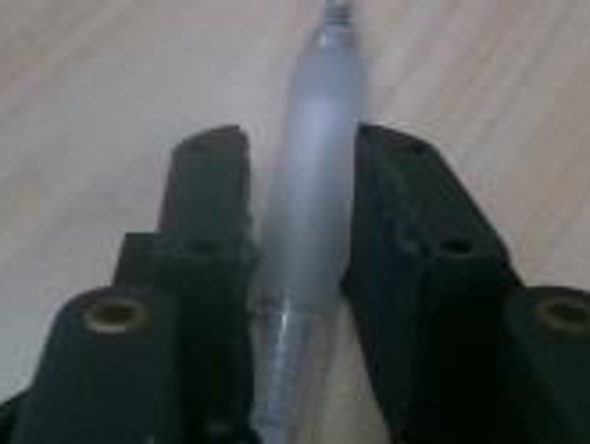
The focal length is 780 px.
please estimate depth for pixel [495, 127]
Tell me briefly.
Around 12.5 cm.
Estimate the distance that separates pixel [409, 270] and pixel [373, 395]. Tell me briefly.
About 2.2 cm, straight-line.
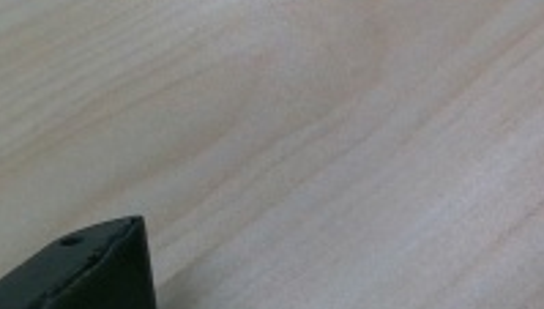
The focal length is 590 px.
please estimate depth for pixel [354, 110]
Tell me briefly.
Around 11.8 cm.
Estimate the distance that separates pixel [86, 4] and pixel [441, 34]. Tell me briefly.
About 7.9 cm, straight-line.
